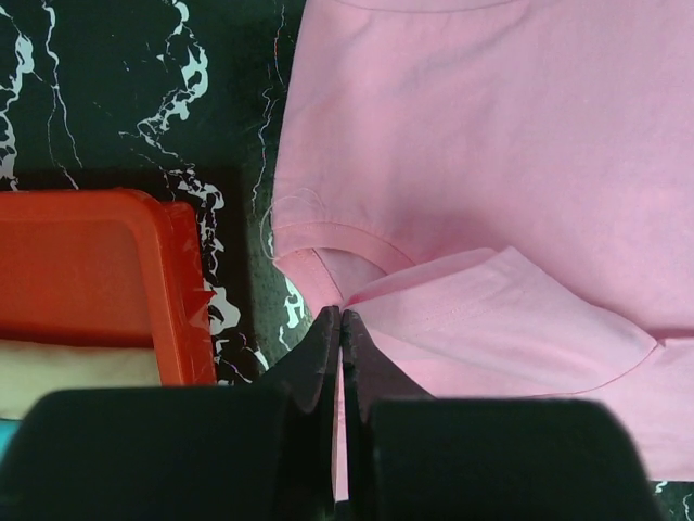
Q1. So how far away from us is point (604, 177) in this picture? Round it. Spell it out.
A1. Twenty-four centimetres

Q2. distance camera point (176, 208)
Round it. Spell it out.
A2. Twenty-five centimetres

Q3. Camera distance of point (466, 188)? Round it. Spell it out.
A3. Twenty-five centimetres

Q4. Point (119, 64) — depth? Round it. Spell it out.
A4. Twenty-five centimetres

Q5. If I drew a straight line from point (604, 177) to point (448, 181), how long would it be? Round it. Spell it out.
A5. Nine centimetres

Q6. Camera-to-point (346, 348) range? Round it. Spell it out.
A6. Ten centimetres

